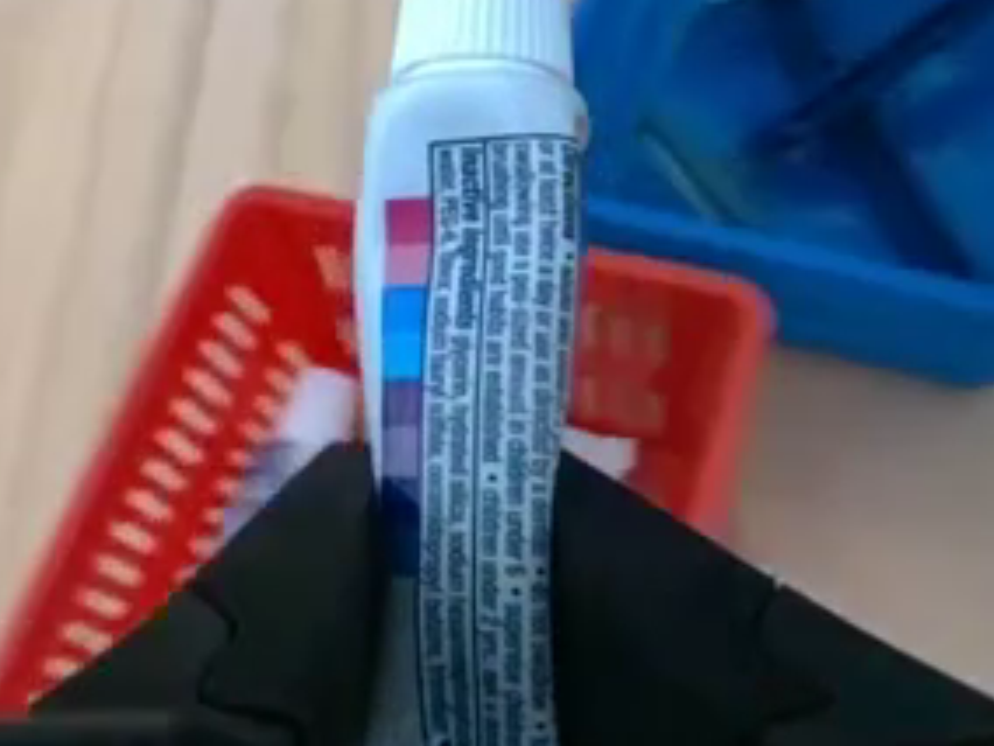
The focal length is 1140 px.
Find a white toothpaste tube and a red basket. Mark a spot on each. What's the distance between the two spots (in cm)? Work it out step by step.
White toothpaste tube: pixel (481, 334), depth ≈ 8.9 cm
Red basket: pixel (197, 509), depth ≈ 23.9 cm
Offset in the image plane ≈ 5.8 cm
Depth offset = 23.9 − 8.9 = 15.0 cm
Total distance = √(offset in the image plane² + depth offset²) = √(5.8² + 15.0²) = 16.1 cm
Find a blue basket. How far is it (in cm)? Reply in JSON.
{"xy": [897, 19], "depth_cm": 27.8}
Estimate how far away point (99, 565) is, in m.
0.219
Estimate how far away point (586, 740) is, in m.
0.082
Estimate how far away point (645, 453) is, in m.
0.238
